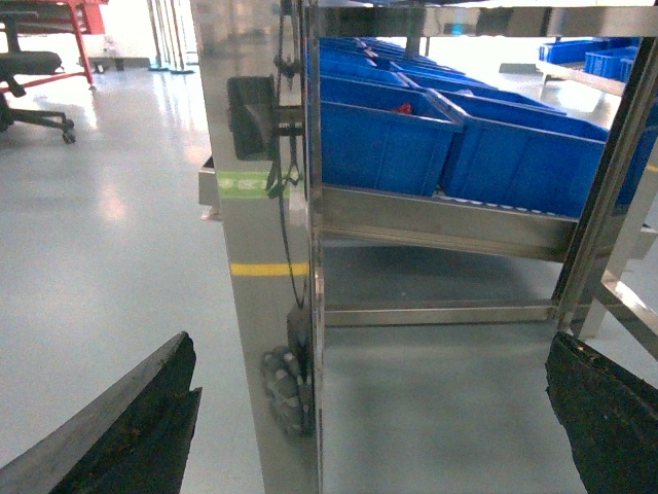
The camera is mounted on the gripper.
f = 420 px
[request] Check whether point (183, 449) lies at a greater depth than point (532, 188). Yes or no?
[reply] no
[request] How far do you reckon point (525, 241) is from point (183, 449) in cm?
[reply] 91.9 centimeters
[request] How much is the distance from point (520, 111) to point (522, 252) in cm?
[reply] 45.3 centimeters
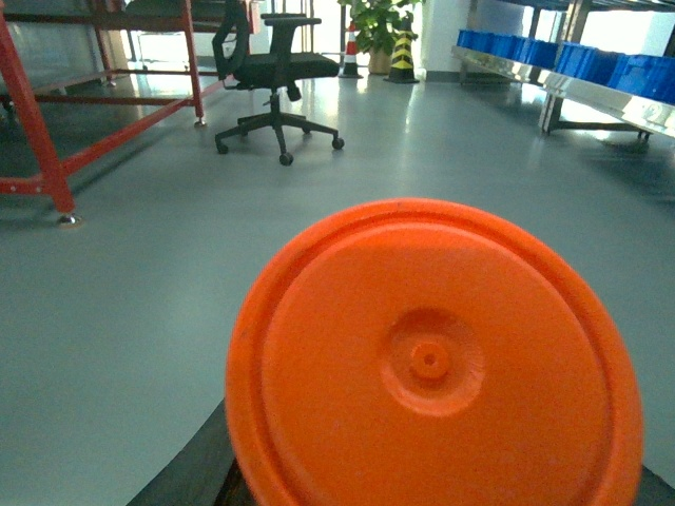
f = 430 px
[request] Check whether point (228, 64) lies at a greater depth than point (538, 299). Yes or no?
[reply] yes
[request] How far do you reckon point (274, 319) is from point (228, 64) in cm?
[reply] 209.1 centimeters
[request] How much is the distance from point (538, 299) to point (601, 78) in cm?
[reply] 240.9 centimeters
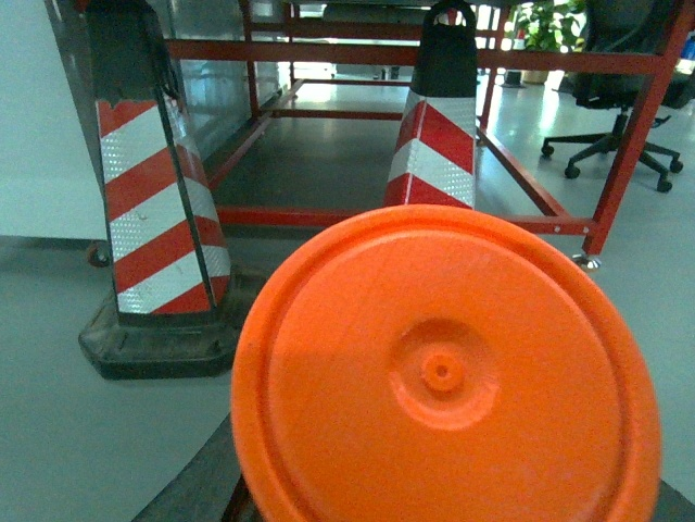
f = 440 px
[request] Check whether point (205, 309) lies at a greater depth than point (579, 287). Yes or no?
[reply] yes
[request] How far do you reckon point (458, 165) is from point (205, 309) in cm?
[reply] 57.0 centimeters
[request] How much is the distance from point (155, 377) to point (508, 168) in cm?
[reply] 144.1 centimeters
